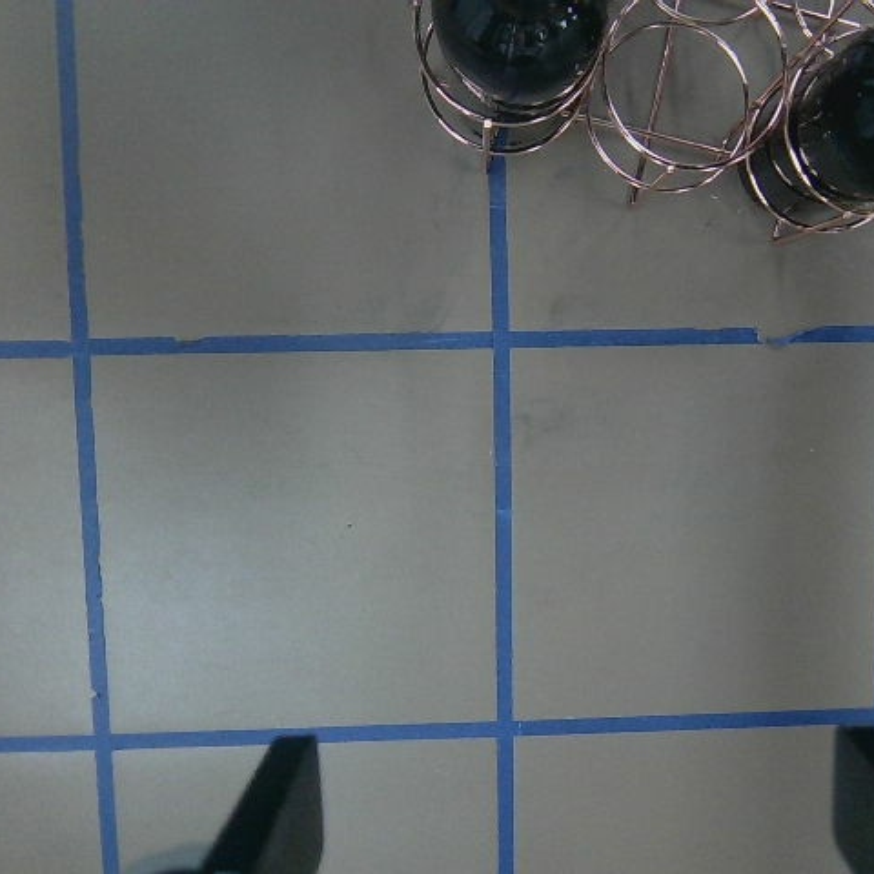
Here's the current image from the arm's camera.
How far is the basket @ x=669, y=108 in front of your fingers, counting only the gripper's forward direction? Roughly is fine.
0.35 m from the fingertips.
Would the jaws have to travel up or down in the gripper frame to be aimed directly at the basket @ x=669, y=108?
You'd move up.
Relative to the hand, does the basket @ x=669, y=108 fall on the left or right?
Looks like right.
